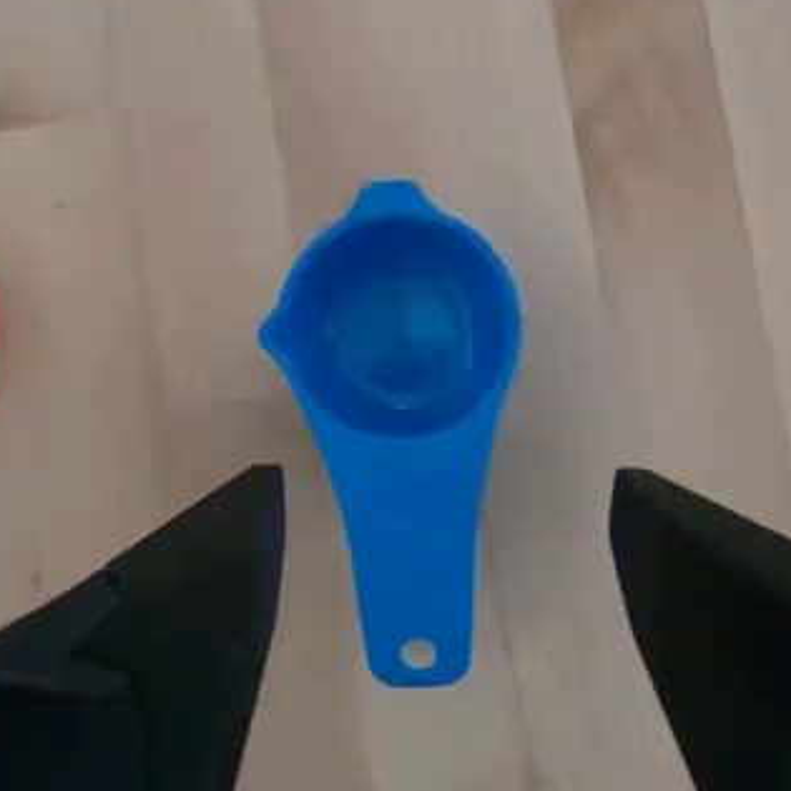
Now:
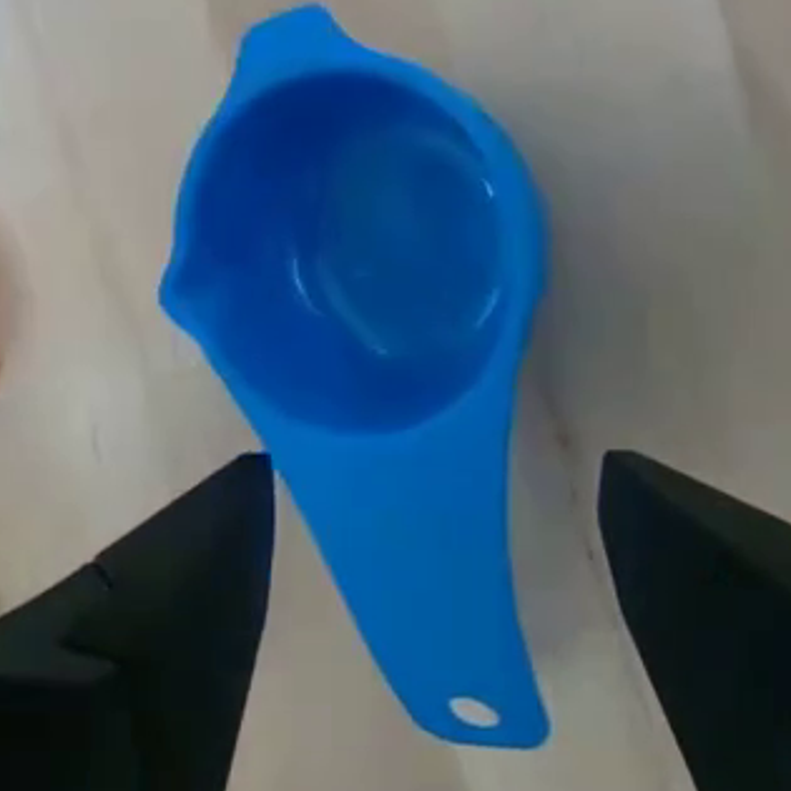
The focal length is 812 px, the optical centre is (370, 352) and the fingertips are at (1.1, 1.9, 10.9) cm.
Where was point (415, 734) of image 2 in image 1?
[353, 679]
